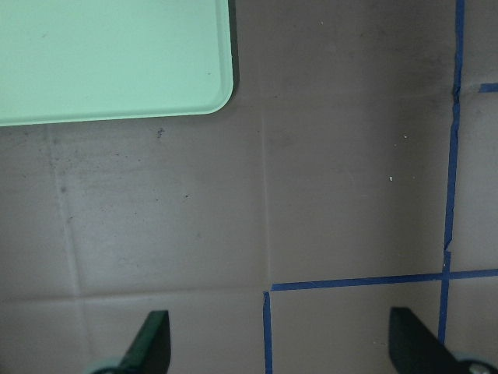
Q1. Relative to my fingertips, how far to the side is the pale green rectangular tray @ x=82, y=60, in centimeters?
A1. About 20.5 cm to the left.

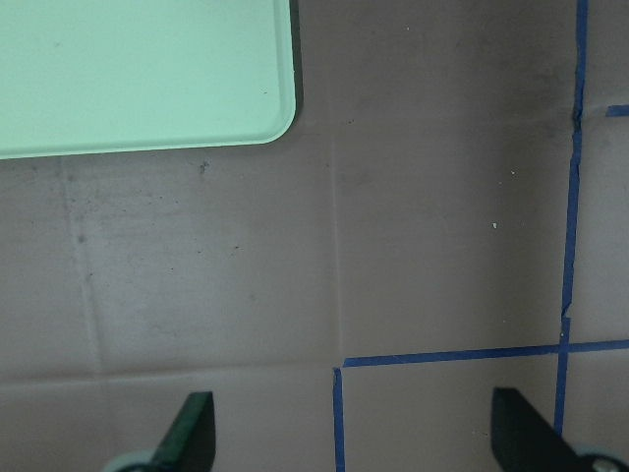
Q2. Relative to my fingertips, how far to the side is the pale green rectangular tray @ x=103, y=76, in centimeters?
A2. About 20.5 cm to the left.

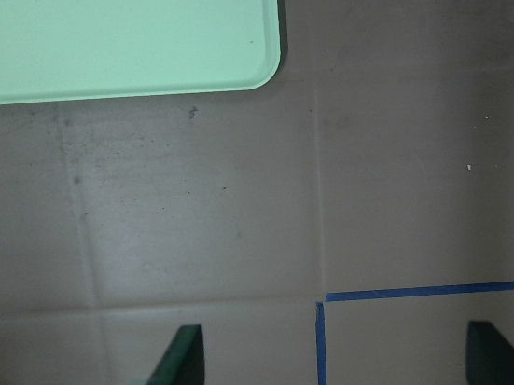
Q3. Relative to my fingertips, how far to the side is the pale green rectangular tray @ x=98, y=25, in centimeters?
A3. About 20.5 cm to the left.

